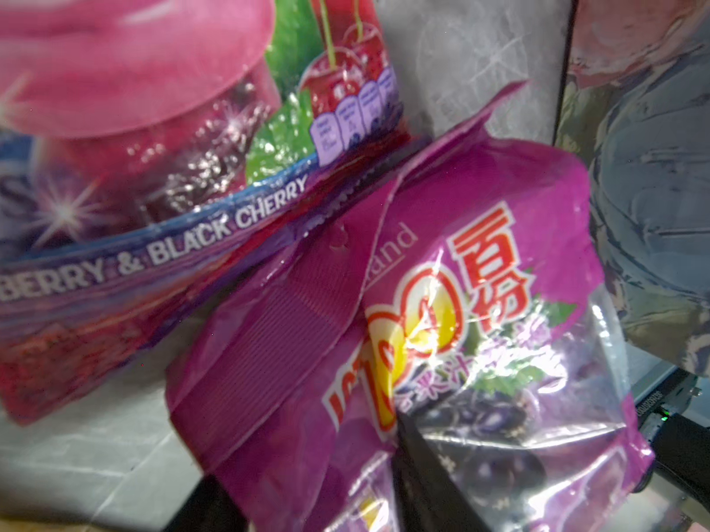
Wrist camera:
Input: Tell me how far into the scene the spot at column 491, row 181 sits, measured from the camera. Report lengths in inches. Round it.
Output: ~3 inches
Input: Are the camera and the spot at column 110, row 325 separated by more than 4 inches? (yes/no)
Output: no
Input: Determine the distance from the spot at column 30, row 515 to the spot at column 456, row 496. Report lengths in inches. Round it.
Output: ~5 inches
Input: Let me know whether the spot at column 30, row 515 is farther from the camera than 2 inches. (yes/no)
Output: yes
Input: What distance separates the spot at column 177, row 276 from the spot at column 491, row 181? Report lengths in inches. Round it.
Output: ~3 inches
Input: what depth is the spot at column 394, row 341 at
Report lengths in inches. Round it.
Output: ~3 inches
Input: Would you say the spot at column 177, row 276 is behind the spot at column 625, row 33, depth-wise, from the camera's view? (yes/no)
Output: no
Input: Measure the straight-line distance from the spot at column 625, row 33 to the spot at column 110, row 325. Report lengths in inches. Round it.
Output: ~8 inches
